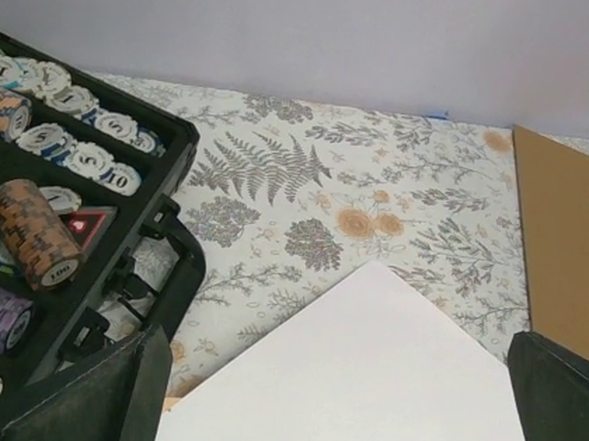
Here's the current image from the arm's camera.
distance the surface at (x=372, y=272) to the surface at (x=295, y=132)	19.2 centimeters
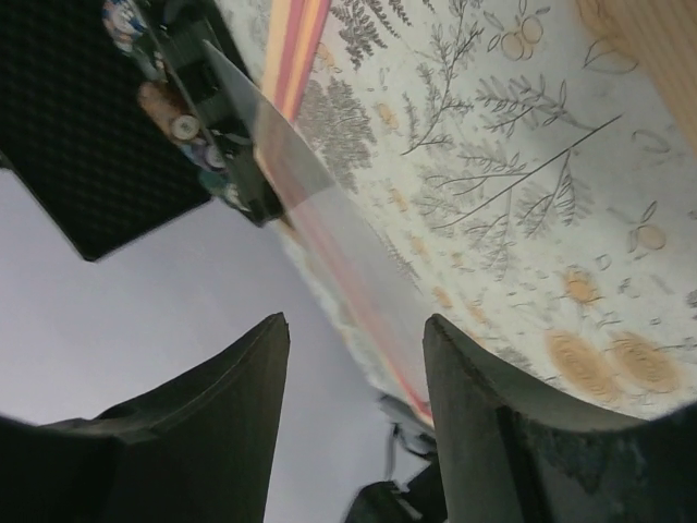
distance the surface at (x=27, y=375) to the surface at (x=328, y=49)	76.1 centimeters
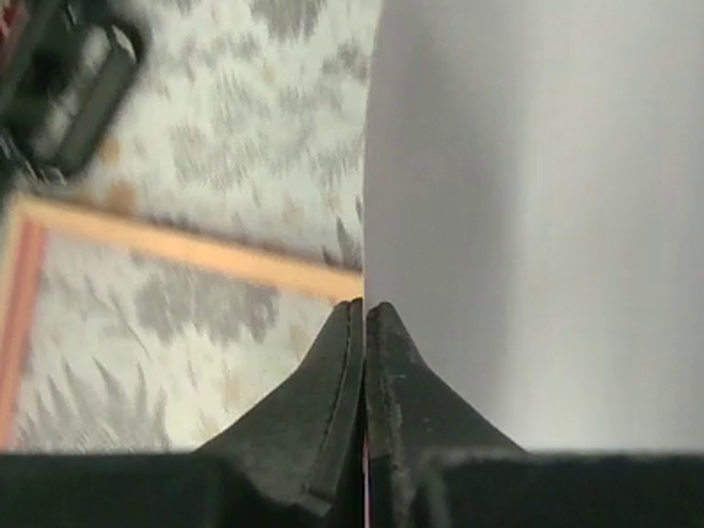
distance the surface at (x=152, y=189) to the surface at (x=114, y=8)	14.6 centimeters
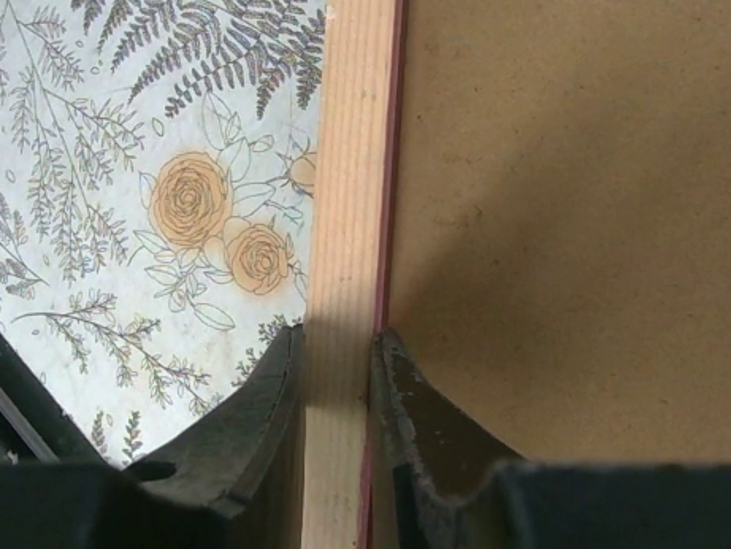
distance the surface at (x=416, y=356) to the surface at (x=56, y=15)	25.9 centimeters
